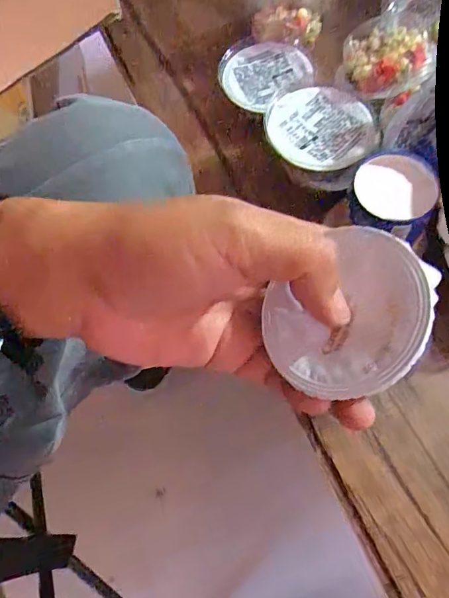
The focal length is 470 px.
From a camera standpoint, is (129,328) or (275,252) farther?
(129,328)

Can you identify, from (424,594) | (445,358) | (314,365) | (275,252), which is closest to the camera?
(275,252)

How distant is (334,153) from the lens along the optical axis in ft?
1.002

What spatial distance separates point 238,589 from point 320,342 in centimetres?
56.3

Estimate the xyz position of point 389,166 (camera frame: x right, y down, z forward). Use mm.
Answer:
(102, -82, 287)

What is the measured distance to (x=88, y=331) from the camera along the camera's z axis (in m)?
0.201

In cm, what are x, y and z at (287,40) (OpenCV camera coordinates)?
(4.9, -20.3, 36.4)

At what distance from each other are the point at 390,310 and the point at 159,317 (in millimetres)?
94

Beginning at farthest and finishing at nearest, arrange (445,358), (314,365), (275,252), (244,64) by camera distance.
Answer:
(244,64)
(445,358)
(314,365)
(275,252)

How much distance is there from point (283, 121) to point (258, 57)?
90 mm

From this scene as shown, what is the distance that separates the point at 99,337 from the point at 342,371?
10.3 cm

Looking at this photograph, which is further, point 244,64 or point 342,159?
point 244,64

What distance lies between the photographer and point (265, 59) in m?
0.368

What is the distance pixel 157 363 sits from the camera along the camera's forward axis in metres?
0.212

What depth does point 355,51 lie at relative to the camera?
1.066 feet

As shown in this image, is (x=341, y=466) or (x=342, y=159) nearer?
(x=341, y=466)

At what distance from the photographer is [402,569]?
0.823 feet

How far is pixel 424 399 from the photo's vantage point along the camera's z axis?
0.285m

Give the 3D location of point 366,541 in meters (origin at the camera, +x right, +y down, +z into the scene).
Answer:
(0.079, 0.135, 0.260)

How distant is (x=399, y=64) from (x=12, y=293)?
27.8cm

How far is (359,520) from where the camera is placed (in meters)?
0.263

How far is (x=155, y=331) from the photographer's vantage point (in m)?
0.203

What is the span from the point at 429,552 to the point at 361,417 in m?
0.108
